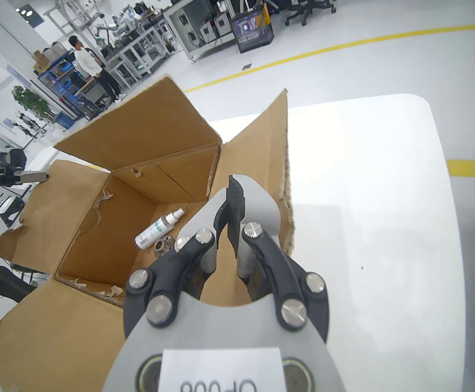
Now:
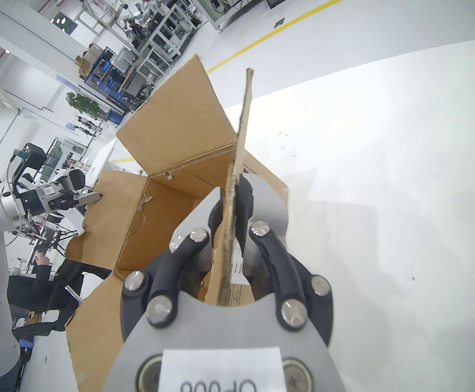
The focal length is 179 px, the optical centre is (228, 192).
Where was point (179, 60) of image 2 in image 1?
[148, 78]
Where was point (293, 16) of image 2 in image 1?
[259, 64]
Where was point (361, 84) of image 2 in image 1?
[314, 118]
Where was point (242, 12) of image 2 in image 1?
[215, 50]
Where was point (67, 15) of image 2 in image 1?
[35, 9]
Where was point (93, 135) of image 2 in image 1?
[34, 136]
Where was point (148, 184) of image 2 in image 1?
[109, 181]
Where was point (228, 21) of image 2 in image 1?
[202, 55]
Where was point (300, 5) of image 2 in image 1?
[267, 56]
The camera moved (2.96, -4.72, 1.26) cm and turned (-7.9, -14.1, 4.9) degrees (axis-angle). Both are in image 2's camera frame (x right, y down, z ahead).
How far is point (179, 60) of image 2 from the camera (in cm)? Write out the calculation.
In image 1: (148, 78)
Lens distortion: too large to triangulate
Estimated depth ≈ 424.7 cm
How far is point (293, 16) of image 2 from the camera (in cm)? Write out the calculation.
In image 1: (259, 64)
Lens distortion: too large to triangulate
Estimated depth ≈ 176.6 cm
